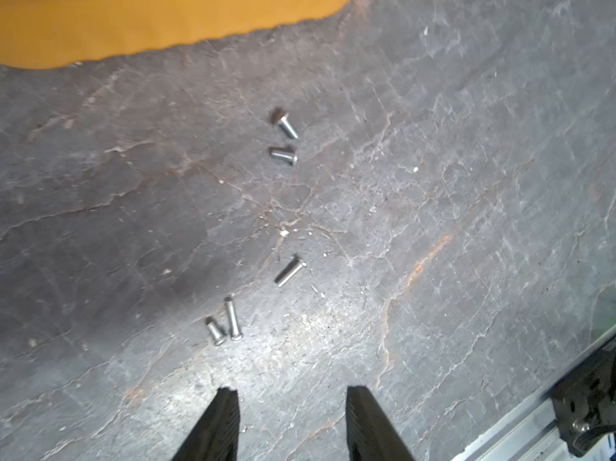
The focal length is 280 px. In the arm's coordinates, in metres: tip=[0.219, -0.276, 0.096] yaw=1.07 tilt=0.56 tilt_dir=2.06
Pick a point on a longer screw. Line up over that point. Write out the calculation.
Longer screw: at (229, 301)
Spot straight below the gripper: (244, 333)
Gap right in the picture ≈ -0.009 m
Gap up in the picture ≈ 0.019 m
Picture right, in the arm's axes = (cos(yaw), sin(yaw)) = (cos(1.07), sin(1.07)) = (0.480, 0.877)
Picture up, in the arm's axes = (-sin(yaw), cos(yaw)) = (-0.877, 0.480)
Move = gap right · picture right + gap up · picture up = -0.009 · (0.480, 0.877) + 0.019 · (-0.877, 0.480) = (-0.021, 0.001) m
New position = tip + move = (0.219, -0.276) + (-0.021, 0.001) = (0.198, -0.275) m
Distance to move = √((-0.021)² + 0.001²) = 0.021 m
Lined up already (within 0.02 m)? 0.021 ≥ 0.02, so no
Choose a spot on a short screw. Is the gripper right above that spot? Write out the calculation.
Short screw: at (280, 120)
Spot straight below the gripper: (244, 333)
Gap right in the picture ≈ 0.021 m
Gap up in the picture ≈ 0.121 m
Picture right, in the arm's axes = (cos(yaw), sin(yaw)) = (cos(1.07), sin(1.07)) = (0.480, 0.877)
Picture up, in the arm's axes = (-sin(yaw), cos(yaw)) = (-0.877, 0.480)
Move = gap right · picture right + gap up · picture up = 0.021 · (0.480, 0.877) + 0.121 · (-0.877, 0.480) = (-0.096, 0.076) m
New position = tip + move = (0.219, -0.276) + (-0.096, 0.076) = (0.123, -0.200) m
Distance to move = √((-0.096)² + 0.076²) = 0.122 m
Lined up (within 0.02 m)? 0.122 ≥ 0.02, so no
